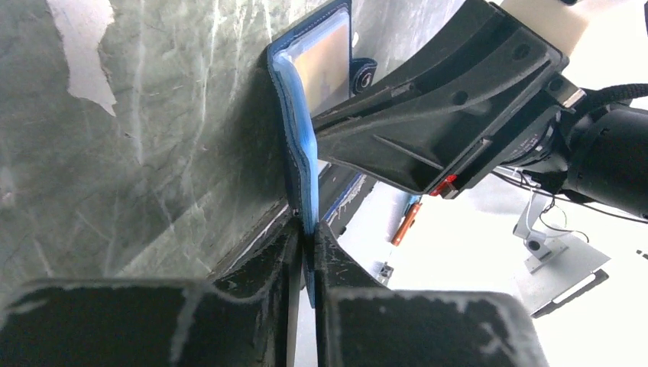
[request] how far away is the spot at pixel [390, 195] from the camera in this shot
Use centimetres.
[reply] approx. 54.3 centimetres
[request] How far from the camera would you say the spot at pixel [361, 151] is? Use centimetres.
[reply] approx. 18.6 centimetres
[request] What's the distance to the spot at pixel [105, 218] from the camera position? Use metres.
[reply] approx. 0.112 metres
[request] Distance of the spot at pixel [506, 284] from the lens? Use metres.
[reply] approx. 0.836 metres
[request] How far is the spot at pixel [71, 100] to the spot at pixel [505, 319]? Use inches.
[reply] approx. 4.4 inches
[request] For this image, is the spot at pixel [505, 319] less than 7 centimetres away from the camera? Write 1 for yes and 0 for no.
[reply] 1
